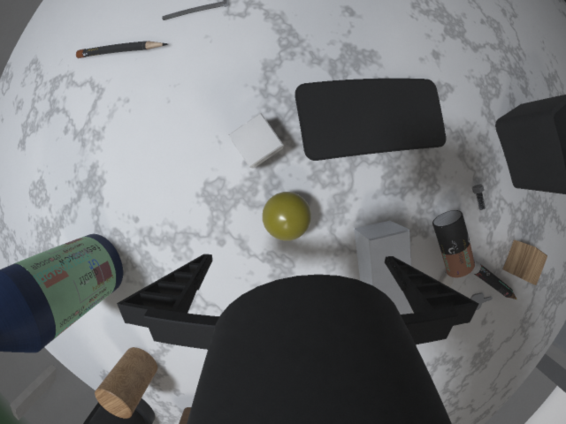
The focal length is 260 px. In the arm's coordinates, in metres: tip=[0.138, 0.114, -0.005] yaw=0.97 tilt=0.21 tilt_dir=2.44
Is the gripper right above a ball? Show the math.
Ball: at (286, 215)
Going straight down, the gripper lands at: (294, 236)
Gap right in the picture: about -0.007 m
Gap up in the picture: about 0.017 m
Picture right, in the arm's axes = (cos(yaw), sin(yaw)) = (cos(0.97), sin(0.97)) = (0.565, 0.825)
Picture up, in the arm's axes = (-sin(yaw), cos(yaw)) = (-0.825, 0.565)
Move = gap right * picture right + gap up * picture up = -0.007 * (0.565, 0.825) + 0.017 * (-0.825, 0.565) = (-0.018, 0.004) m
New position = tip + move = (0.138, 0.114) + (-0.018, 0.004) = (0.120, 0.118) m
Distance to move = sqrt((-0.018)^2 + 0.004^2) = 0.018 m
Lined up (within 0.02 m)? 0.018 < 0.02, so yes
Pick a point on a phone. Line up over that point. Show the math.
Phone: at (368, 117)
Going straight down, the gripper lands at: (294, 236)
Gap right in the picture: about 0.065 m
Gap up in the picture: about 0.102 m
Picture right, in the arm's axes = (cos(yaw), sin(yaw)) = (cos(0.97), sin(0.97)) = (0.565, 0.825)
Picture up, in the arm's axes = (-sin(yaw), cos(yaw)) = (-0.825, 0.565)
Move = gap right * picture right + gap up * picture up = 0.065 * (0.565, 0.825) + 0.102 * (-0.825, 0.565) = (-0.047, 0.111) m
New position = tip + move = (0.138, 0.114) + (-0.047, 0.111) = (0.091, 0.225) m
Distance to move = sqrt((-0.047)^2 + 0.111^2) = 0.121 m
Lined up before the move (within 0.02 m)? 0.121 >= 0.02, so no
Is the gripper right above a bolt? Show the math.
Bolt: at (478, 192)
Going straight down, the gripper lands at: (294, 236)
Gap right in the picture: about 0.196 m
Gap up in the picture: about 0.040 m
Picture right, in the arm's axes = (cos(yaw), sin(yaw)) = (cos(0.97), sin(0.97)) = (0.565, 0.825)
Picture up, in the arm's axes = (-sin(yaw), cos(yaw)) = (-0.825, 0.565)
Move = gap right * picture right + gap up * picture up = 0.196 * (0.565, 0.825) + 0.040 * (-0.825, 0.565) = (0.078, 0.184) m
New position = tip + move = (0.138, 0.114) + (0.078, 0.184) = (0.216, 0.298) m
Distance to move = sqrt(0.078^2 + 0.184^2) = 0.200 m
Lined up (within 0.02 m)? 0.200 >= 0.02, so no
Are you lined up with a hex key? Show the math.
Hex key: at (196, 9)
Going straight down, the gripper lands at: (294, 236)
Gap right in the picture: about -0.099 m
Gap up in the picture: about 0.218 m
Picture right, in the arm's axes = (cos(yaw), sin(yaw)) = (cos(0.97), sin(0.97)) = (0.565, 0.825)
Picture up, in the arm's axes = (-sin(yaw), cos(yaw)) = (-0.825, 0.565)
Move = gap right * picture right + gap up * picture up = -0.099 * (0.565, 0.825) + 0.218 * (-0.825, 0.565) = (-0.236, 0.041) m
New position = tip + move = (0.138, 0.114) + (-0.236, 0.041) = (-0.098, 0.155) m
Distance to move = sqrt((-0.236)^2 + 0.041^2) = 0.240 m
Lined up (within 0.02 m)? 0.240 >= 0.02, so no
